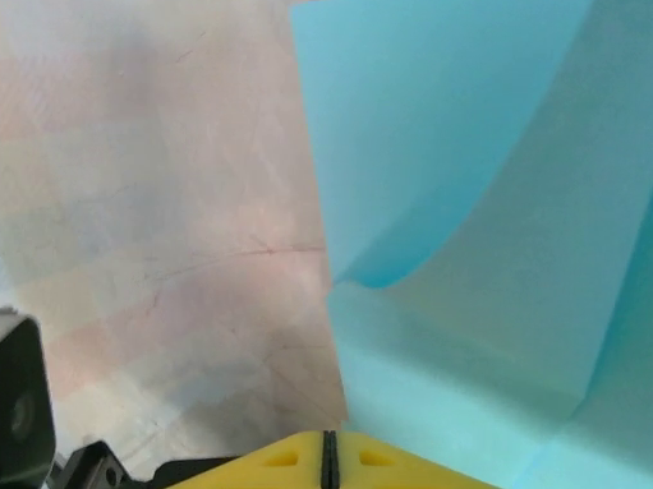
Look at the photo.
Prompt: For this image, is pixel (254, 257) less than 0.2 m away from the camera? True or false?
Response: True

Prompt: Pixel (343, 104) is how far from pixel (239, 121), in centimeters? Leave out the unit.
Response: 3.3

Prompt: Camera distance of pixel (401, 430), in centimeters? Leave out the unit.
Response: 12.0

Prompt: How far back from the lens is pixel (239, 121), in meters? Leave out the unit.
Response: 0.122

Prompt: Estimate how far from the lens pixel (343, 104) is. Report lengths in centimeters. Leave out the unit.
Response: 10.0

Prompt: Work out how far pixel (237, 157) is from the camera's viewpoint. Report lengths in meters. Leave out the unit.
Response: 0.128

